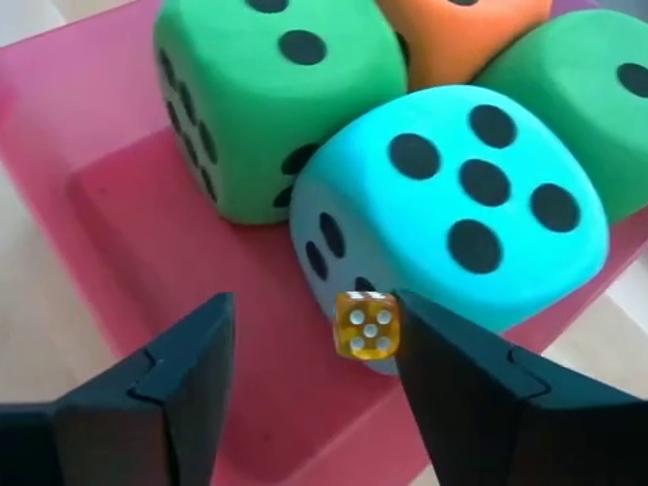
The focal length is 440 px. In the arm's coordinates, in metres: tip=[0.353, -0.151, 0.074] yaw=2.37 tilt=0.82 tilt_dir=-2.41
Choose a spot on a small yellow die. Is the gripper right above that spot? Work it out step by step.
Small yellow die: pixel (367, 326)
Where the gripper would land: (322, 316)
Gap right in the picture ≈ 0.009 m
Gap up in the picture ≈ -0.005 m
Picture right, in the arm's axes = (cos(yaw), sin(yaw)) = (cos(2.37), sin(2.37)) = (-0.717, 0.697)
Picture up, in the arm's axes = (-sin(yaw), cos(yaw)) = (-0.697, -0.717)
Move = gap right × picture right + gap up × picture up = 0.009 × (-0.717, 0.697) + (-0.005) × (-0.697, -0.717) = (-0.003, 0.010) m
Target = tip + move = (0.353, -0.151) + (-0.003, 0.010) = (0.350, -0.141) m
Distance to move = √((-0.003)² + 0.010²) = 0.010 m
Lined up (within 0.02 m)? 0.010 < 0.02, so yes
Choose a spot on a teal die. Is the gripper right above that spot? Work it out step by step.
Teal die: pixel (459, 189)
Where the gripper would land: (322, 316)
Gap right in the picture ≈ 0.044 m
Gap up in the picture ≈ 0.040 m
Picture right, in the arm's axes = (cos(yaw), sin(yaw)) = (cos(2.37), sin(2.37)) = (-0.717, 0.697)
Picture up, in the arm's axes = (-sin(yaw), cos(yaw)) = (-0.697, -0.717)
Move = gap right × picture right + gap up × picture up = 0.044 × (-0.717, 0.697) + 0.040 × (-0.697, -0.717) = (-0.059, 0.002) m
Target = tip + move = (0.353, -0.151) + (-0.059, 0.002) = (0.294, -0.149) m
Distance to move = √((-0.059)² + 0.002²) = 0.059 m
Lined up (within 0.02 m)? 0.059 ≥ 0.02, so no
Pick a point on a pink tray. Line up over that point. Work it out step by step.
Pink tray: pixel (14, 93)
Where the gripper would land: (322, 316)
Gap right in the picture ≈ -0.105 m
Gap up in the picture ≈ 0.085 m
Picture right, in the arm's axes = (cos(yaw), sin(yaw)) = (cos(2.37), sin(2.37)) = (-0.717, 0.697)
Picture up, in the arm's axes = (-sin(yaw), cos(yaw)) = (-0.697, -0.717)
Move = gap right × picture right + gap up × picture up = -0.105 × (-0.717, 0.697) + 0.085 × (-0.697, -0.717) = (0.016, -0.134) m
Target = tip + move = (0.353, -0.151) + (0.016, -0.134) = (0.369, -0.285) m
Distance to move = √(0.016² + (-0.134)²) = 0.135 m
Lined up to begin with (within 0.02 m)? 0.135 ≥ 0.02, so no
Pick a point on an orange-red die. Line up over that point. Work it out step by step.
Orange-red die: pixel (459, 33)
Where the gripper would land: (322, 316)
Gap right in the picture ≈ 0.059 m
Gap up in the picture ≈ 0.113 m
Picture right, in the arm's axes = (cos(yaw), sin(yaw)) = (cos(2.37), sin(2.37)) = (-0.717, 0.697)
Picture up, in the arm's axes = (-sin(yaw), cos(yaw)) = (-0.697, -0.717)
Move = gap right × picture right + gap up × picture up = 0.059 × (-0.717, 0.697) + 0.113 × (-0.697, -0.717) = (-0.121, -0.040) m
Target = tip + move = (0.353, -0.151) + (-0.121, -0.040) = (0.232, -0.191) m
Distance to move = √((-0.121)² + (-0.040)²) = 0.127 m
Lined up to begin with (within 0.02 m)? 0.127 ≥ 0.02, so no
